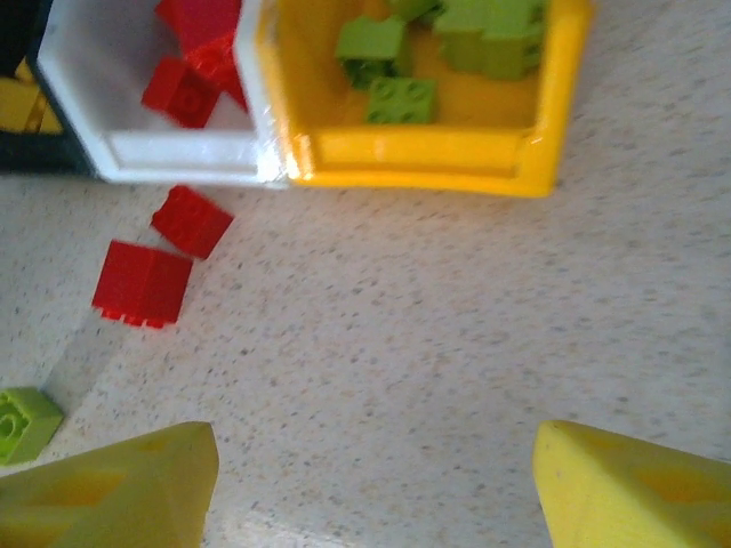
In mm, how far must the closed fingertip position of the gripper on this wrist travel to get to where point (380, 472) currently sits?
131

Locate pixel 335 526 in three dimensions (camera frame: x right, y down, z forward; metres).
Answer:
(-0.015, 0.118, 0.212)

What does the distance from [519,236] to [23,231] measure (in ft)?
1.07

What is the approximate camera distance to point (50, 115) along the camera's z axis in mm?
271

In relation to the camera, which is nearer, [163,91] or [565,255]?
[565,255]

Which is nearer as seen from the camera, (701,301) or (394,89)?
(701,301)

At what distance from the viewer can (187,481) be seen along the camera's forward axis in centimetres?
8.1

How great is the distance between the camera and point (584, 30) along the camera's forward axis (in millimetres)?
145

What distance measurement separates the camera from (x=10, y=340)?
0.29m

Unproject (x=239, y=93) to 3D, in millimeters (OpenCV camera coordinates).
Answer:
(-70, -102, 243)

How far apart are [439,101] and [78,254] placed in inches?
9.69

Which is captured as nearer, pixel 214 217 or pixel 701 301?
pixel 701 301

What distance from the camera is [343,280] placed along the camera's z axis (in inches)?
9.19

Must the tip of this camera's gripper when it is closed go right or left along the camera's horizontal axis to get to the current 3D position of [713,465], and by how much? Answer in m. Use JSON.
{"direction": "right", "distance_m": 0.052}

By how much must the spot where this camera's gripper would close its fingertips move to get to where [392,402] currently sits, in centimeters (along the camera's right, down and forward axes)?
(1.1, 2.5, 12.2)

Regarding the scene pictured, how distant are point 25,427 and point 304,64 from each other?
0.25 m

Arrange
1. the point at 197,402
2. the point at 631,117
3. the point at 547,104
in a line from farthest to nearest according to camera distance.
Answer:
the point at 197,402, the point at 631,117, the point at 547,104

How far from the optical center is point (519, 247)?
21.1 cm

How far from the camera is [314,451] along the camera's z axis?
0.22 metres

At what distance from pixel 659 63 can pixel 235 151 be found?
0.673 feet

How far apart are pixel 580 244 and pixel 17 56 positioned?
1.245 feet

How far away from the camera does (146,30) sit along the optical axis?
10.16 inches

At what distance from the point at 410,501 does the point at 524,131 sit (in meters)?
0.17

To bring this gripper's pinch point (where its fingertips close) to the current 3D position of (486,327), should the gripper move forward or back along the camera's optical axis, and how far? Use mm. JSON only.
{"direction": "forward", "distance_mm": 116}

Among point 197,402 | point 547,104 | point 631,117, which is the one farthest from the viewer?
point 197,402

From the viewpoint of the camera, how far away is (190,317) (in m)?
0.26

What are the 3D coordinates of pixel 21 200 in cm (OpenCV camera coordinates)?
(-24.6, -5.6, 31.5)
